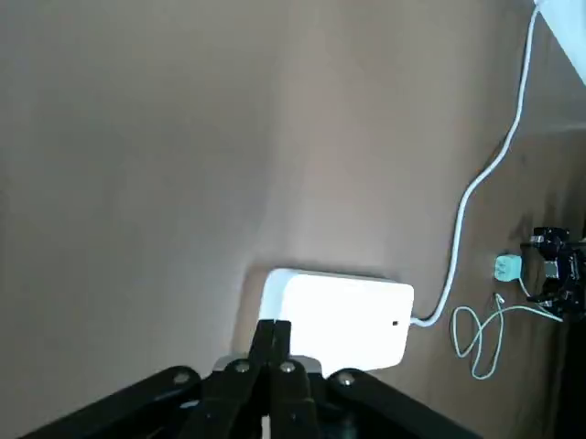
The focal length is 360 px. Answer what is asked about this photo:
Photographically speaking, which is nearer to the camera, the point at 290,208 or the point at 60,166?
the point at 60,166

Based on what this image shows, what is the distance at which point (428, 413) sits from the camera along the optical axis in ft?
0.284

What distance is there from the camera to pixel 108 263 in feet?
0.691

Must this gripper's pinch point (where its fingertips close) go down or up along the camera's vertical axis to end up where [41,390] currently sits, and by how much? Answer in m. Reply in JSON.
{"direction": "down", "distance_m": 0.041}

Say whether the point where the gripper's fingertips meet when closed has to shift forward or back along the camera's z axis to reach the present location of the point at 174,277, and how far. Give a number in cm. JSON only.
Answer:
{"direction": "forward", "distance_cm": 8.2}

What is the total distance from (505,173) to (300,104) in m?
0.465

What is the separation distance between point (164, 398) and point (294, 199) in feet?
0.714

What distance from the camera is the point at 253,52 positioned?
0.859ft

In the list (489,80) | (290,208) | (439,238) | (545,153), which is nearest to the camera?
(290,208)

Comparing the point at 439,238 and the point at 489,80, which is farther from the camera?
the point at 489,80

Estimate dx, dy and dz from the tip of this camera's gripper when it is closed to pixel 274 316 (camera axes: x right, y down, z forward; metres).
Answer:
(-0.007, 0.020, 0.114)

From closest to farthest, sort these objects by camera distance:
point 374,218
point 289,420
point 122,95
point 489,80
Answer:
point 289,420, point 122,95, point 374,218, point 489,80

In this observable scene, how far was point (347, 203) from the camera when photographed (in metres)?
0.343

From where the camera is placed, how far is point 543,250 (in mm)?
663

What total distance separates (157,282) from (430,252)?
34.6 centimetres

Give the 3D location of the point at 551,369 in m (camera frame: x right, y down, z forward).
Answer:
(0.672, 0.381, 0.921)

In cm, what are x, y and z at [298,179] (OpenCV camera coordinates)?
(0.3, -3.8, 30.0)

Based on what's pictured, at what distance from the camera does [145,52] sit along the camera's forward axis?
0.701ft

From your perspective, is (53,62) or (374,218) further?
(374,218)

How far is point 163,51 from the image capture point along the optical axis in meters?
0.221

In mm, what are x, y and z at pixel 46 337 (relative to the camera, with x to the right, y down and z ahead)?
(-136, 62, 193)

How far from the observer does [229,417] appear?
82 millimetres

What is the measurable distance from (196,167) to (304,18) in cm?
15.9

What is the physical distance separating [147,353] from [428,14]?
450mm

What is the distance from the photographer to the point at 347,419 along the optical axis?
0.098 meters

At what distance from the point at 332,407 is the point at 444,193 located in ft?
1.378

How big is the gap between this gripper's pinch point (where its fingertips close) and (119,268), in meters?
0.117
